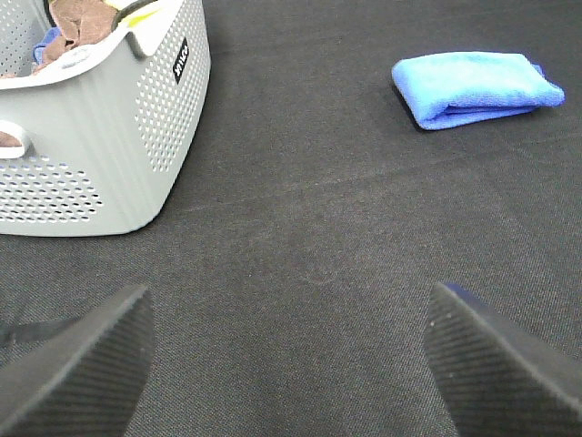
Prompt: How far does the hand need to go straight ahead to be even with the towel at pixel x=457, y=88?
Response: 39.2 centimetres

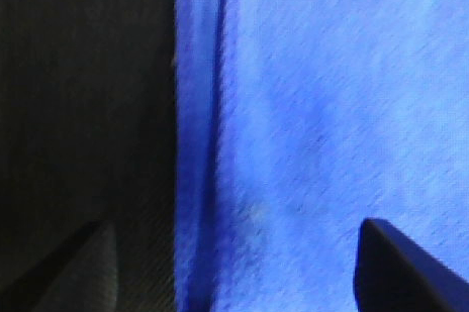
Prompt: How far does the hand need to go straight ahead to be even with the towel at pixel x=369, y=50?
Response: 5.7 centimetres

